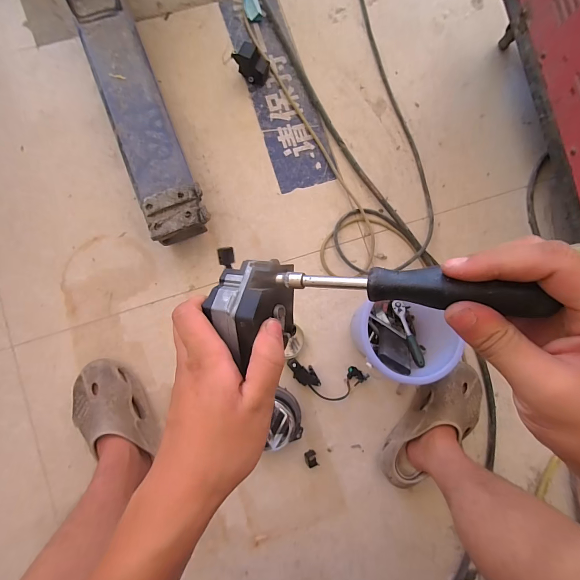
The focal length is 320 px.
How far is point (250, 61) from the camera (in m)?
0.727
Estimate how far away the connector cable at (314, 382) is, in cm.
70.9
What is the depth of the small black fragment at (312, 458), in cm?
70.0
